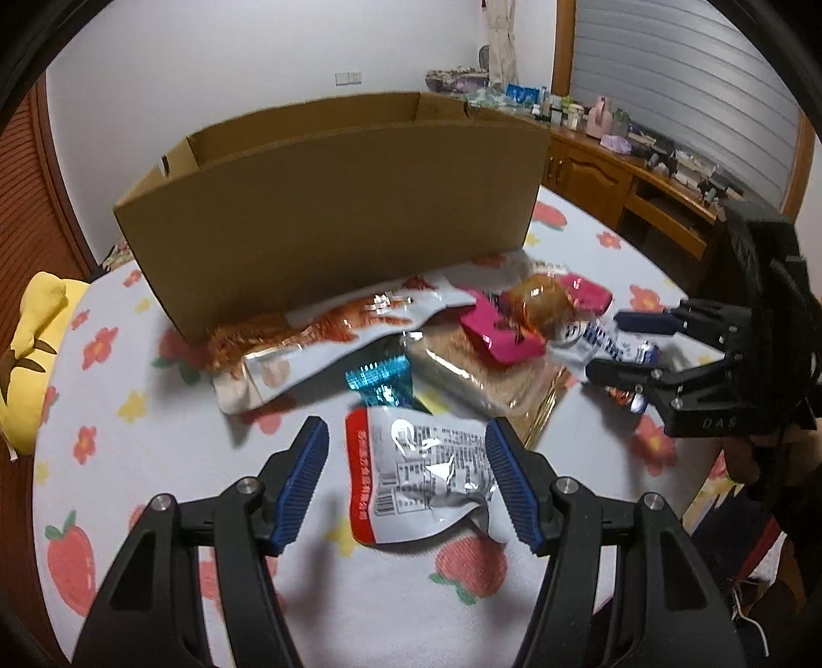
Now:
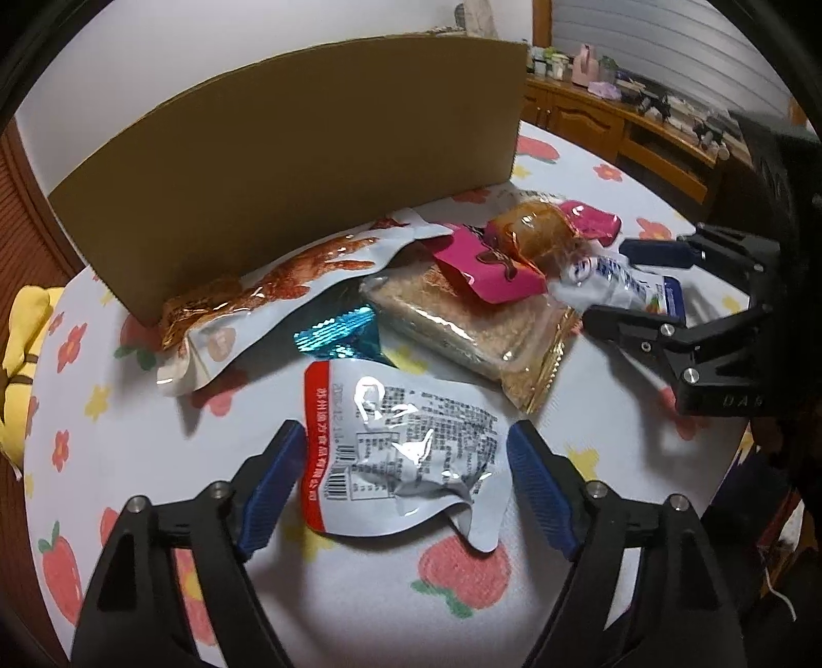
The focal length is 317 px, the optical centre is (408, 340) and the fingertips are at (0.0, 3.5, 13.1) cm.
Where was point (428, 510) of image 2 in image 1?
[455, 516]
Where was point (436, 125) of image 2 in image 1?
[467, 201]
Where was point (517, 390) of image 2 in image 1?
[518, 430]
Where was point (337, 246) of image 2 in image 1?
[379, 301]
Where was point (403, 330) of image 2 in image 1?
[432, 377]
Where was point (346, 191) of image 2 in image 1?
[385, 250]
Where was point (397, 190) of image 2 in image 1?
[426, 252]
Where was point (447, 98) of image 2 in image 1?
[478, 178]
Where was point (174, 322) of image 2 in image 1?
[227, 347]
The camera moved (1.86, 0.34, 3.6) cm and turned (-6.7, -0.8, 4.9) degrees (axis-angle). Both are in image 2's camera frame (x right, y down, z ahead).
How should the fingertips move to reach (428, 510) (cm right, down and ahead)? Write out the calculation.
Match in image 1: (455, 516)
Lens distortion: too large to triangulate
Depth by eye ≈ 9.5 cm
Right of the camera ≈ 0.7 cm
Down from the camera ≈ 5.7 cm
Offset = (right, down, depth) − fingertips = (0.7, 5.7, 9.5) − (0.0, 3.5, 13.1) = (0.7, 2.2, -3.6) cm
If I closed now, would that point be between the fingertips? maybe
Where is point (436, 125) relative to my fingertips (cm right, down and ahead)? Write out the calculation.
Match in image 1: (467, 201)
Lens distortion: large, but it has little effect on this depth
Corrected for the turn = (467, 201) rotated by (6.7, 0.8, -4.9) degrees = (461, 149)
Shift in x = 461 − 436 = 25 px
Pixels from centre = 461 − 408 = 53 px
Depth = (focal length × move right − pixels from centre × move ahead) / shift = (317 × 1.86 − 53 × 3.6) / 25 = (589.62 − 190.8) / 25 = 398.82 / 25 = 16.0 cm
Right of the camera ≈ 1.7 cm
Down from the camera ≈ -13.1 cm
Offset = (right, down, depth) − fingertips = (1.7, -13.1, 16.0) − (0.0, 3.5, 13.1) = (1.7, -16.6, 2.9) cm
If I closed now, would that point be between the fingertips? no
